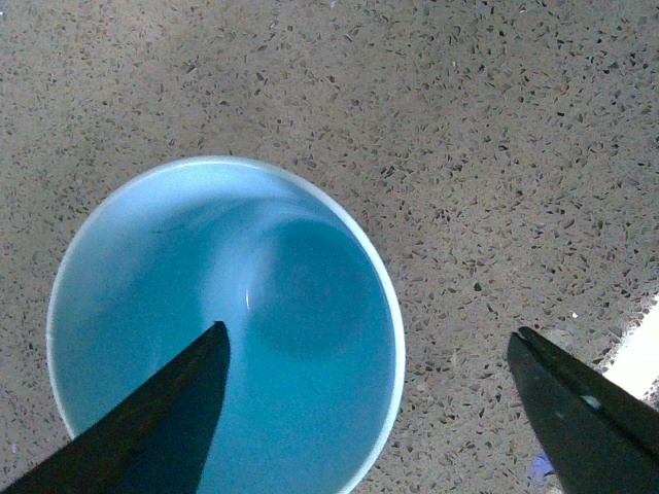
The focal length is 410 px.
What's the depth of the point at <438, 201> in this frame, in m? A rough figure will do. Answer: 0.15 metres from the camera.
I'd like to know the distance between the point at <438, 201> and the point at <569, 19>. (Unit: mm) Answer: I'd say 78 millimetres.
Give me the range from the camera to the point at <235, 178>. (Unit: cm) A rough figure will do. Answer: It's roughly 10 centimetres from the lens.
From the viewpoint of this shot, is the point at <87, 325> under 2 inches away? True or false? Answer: false
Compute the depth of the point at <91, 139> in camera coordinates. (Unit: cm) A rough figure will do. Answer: Looks like 19 centimetres.
